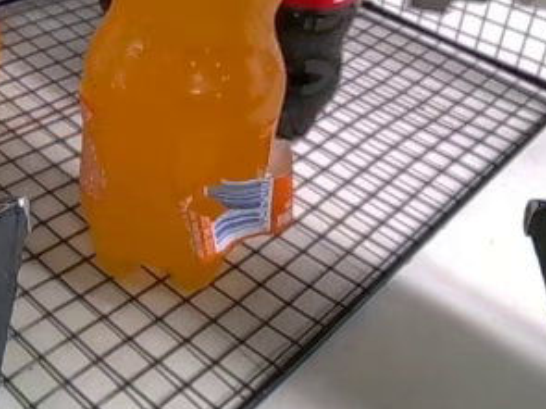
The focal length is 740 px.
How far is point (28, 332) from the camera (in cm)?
23.0
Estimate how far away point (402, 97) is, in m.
0.378
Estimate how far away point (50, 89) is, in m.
0.341
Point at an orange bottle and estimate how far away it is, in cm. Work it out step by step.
Position in the image: (184, 69)
Edge pixels: (81, 94), (279, 103)
Size in the image = √((279 - 81)² + (103 - 94)²) = 198 px
True size ≈ 5.8 cm
Distance = focal length · true size / size in the image = 740 · 5.8 / 198 = 21.7 cm
